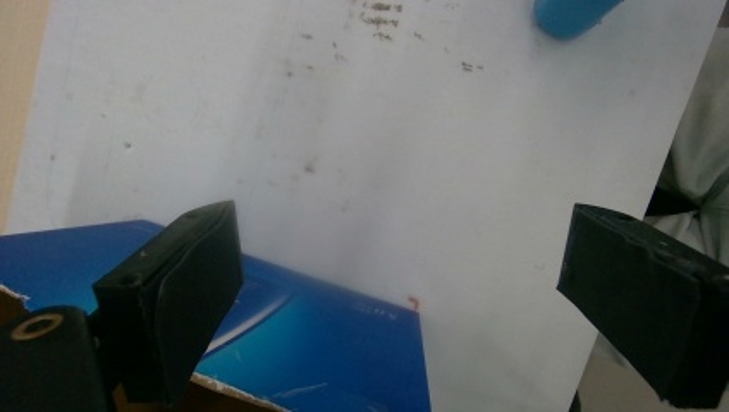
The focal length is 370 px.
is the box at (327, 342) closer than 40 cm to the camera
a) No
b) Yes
b
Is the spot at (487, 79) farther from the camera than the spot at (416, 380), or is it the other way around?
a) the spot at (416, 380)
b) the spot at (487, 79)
b
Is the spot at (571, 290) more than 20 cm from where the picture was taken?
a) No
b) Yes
a
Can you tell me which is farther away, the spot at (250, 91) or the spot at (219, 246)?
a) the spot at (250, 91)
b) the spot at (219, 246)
a
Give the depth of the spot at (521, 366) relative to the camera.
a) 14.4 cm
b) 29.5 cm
b
